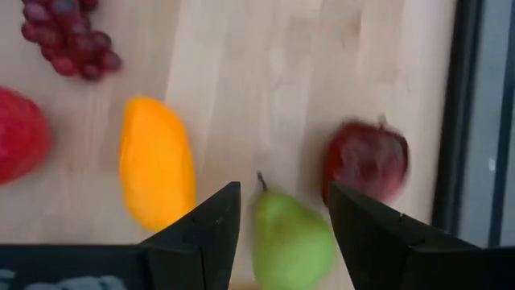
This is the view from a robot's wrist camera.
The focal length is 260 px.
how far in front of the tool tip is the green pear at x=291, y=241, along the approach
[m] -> Roughly 0.066 m
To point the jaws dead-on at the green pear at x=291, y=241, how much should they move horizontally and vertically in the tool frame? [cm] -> Right: 1.5 cm, down: 8.3 cm
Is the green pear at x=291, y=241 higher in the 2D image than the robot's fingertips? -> No
